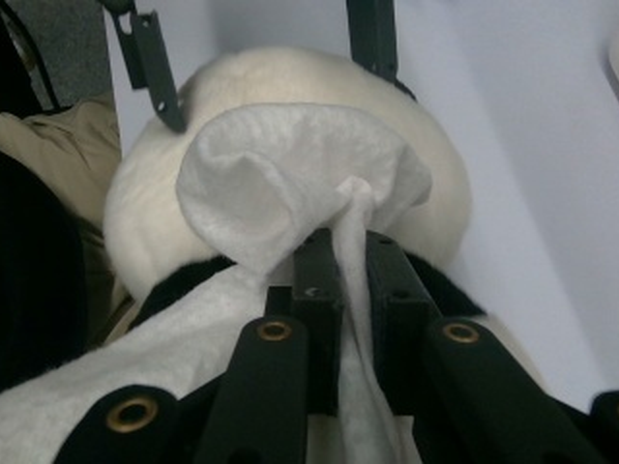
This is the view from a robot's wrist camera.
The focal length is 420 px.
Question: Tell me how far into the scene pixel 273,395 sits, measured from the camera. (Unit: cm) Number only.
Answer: 5.6

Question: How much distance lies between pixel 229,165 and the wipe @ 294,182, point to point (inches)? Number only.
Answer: 0.7

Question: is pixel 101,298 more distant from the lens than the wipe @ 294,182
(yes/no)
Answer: yes

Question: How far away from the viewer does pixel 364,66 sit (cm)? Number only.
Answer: 17.7

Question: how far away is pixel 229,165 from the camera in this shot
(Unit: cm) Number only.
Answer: 10.3

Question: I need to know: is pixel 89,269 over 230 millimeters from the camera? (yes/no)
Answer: yes

